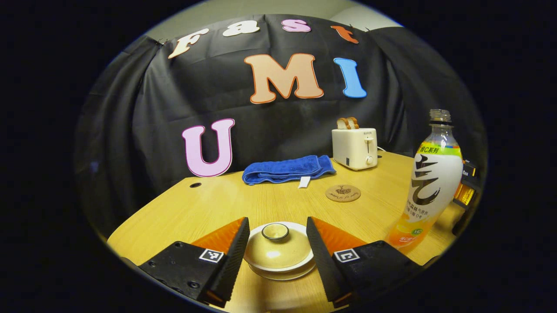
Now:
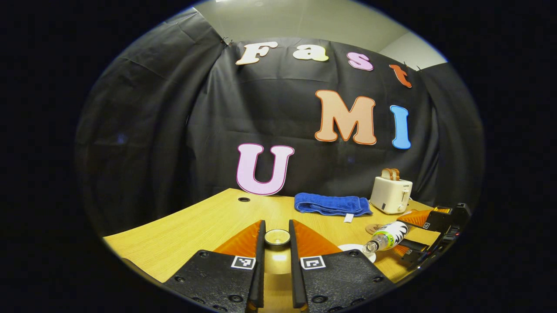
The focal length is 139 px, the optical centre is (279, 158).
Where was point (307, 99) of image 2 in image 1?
[237, 68]
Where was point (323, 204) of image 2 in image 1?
[273, 170]
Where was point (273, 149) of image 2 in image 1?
[213, 126]
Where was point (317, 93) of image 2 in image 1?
[246, 59]
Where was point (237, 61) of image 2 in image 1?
[170, 55]
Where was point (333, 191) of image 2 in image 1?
[288, 155]
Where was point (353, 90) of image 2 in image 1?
[287, 50]
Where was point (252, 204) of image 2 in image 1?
[203, 188]
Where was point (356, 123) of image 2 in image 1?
[294, 79]
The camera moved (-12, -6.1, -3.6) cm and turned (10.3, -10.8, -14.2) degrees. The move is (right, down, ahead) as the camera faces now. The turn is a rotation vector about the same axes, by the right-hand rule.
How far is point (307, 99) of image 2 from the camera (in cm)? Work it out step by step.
In image 1: (237, 68)
Lens distortion: too large to triangulate
Depth by eye ≈ 61.9 cm
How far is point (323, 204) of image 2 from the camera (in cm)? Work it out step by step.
In image 1: (273, 170)
Lens distortion: too large to triangulate
Depth by eye ≈ 49.8 cm
